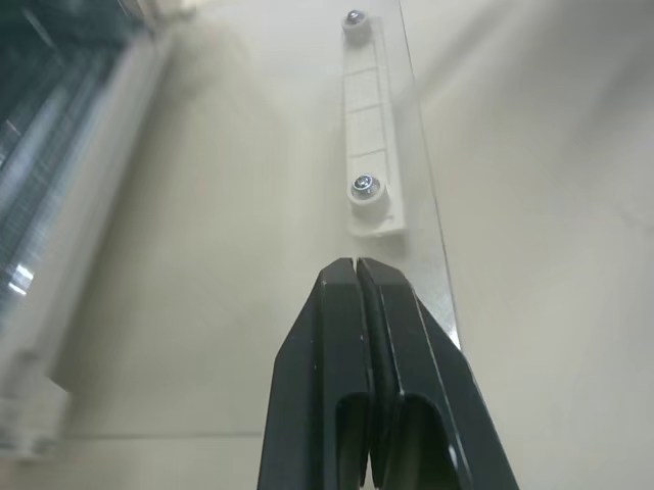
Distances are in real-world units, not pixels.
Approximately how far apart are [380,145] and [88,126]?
16.0 centimetres

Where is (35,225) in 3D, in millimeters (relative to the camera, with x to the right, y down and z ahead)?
(-129, -10, 176)

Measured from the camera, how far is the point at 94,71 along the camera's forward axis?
24.5cm

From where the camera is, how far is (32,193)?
190 mm

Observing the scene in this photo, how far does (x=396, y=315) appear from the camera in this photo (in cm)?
6.8

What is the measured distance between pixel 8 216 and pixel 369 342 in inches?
7.61

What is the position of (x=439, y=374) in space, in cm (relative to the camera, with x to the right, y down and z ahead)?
(1.7, 1.9, 6.1)

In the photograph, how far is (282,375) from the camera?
2.54 inches

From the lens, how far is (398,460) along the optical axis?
6.1 cm

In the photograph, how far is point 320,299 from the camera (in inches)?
2.92

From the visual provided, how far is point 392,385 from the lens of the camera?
59 millimetres

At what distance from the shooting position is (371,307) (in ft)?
0.23

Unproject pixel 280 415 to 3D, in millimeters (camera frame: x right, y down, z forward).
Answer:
(-7, 25, 58)

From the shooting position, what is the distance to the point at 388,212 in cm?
15.2
